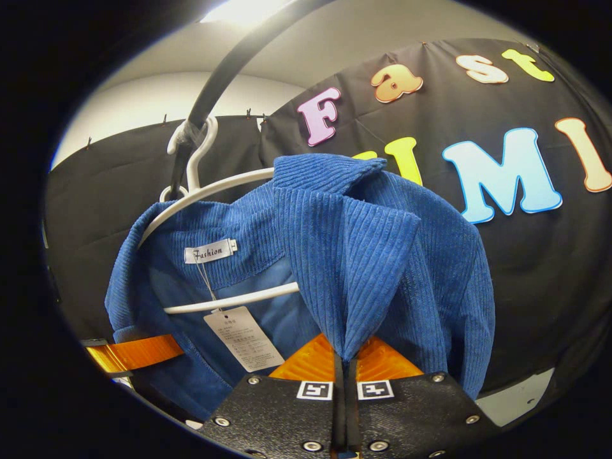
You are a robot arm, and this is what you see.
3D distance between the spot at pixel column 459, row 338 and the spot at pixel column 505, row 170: 0.65 metres
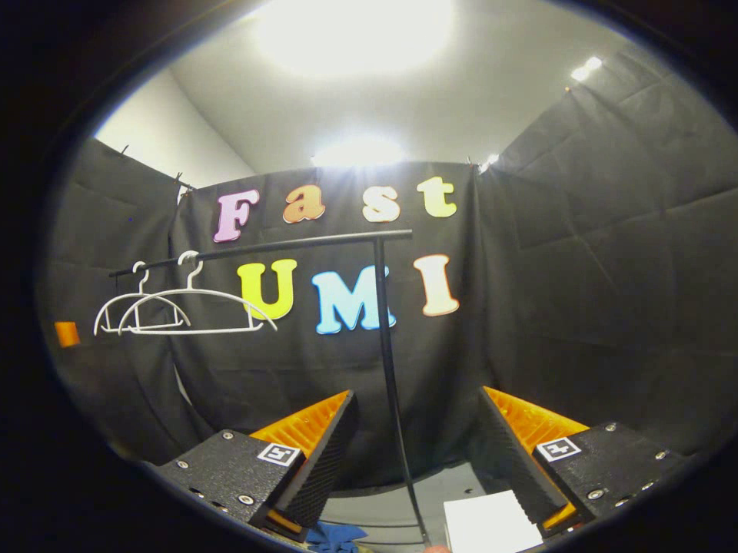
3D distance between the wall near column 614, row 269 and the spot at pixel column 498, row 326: 0.65 metres
